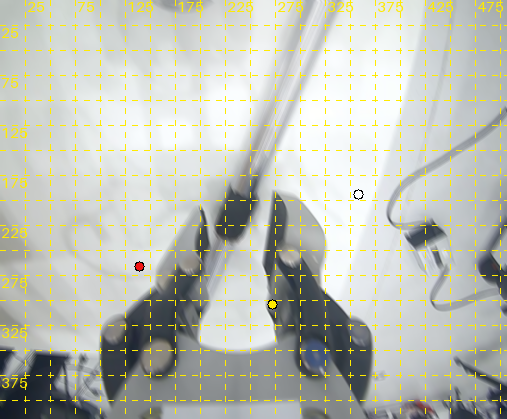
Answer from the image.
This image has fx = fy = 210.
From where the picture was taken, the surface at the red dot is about 17cm away.
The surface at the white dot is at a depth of 14cm.
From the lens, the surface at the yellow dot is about 8cm away.
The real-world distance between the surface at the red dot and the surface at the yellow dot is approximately 13cm.
